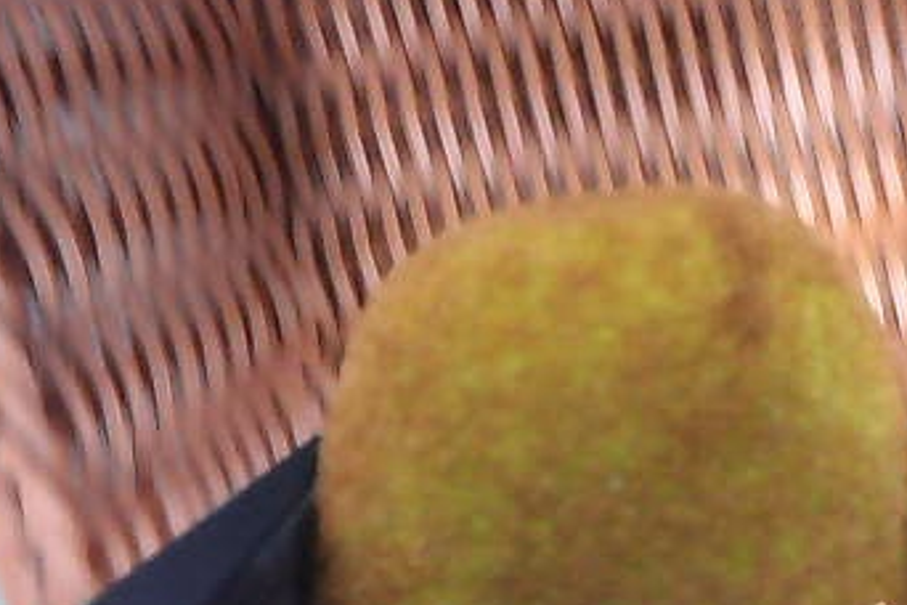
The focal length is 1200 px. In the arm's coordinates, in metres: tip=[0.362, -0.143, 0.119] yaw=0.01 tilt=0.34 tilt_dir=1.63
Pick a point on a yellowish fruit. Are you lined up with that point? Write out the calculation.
Yellowish fruit: at (621, 500)
Where the gripper would land: (629, 466)
Offset right in the picture ≈ 0.000 m
Offset up in the picture ≈ 0.004 m
Picture right, in the arm's axes = (cos(yaw), sin(yaw)) = (cos(0.01), sin(0.01)) = (1.000, 0.010)
Picture up, in the arm's axes = (-sin(yaw), cos(yaw)) = (-0.010, 1.000)
Move = offset right × picture right + offset up × picture up = 0.000 × (1.000, 0.010) + 0.004 × (-0.010, 1.000) = (0.000, 0.004) m
Target = tip + move = (0.362, -0.143) + (0.000, 0.004) = (0.362, -0.139) m
Distance to move = √(0.000² + 0.004²) = 0.004 m
Lined up (within 0.02 m)? 0.004 < 0.02, so yes
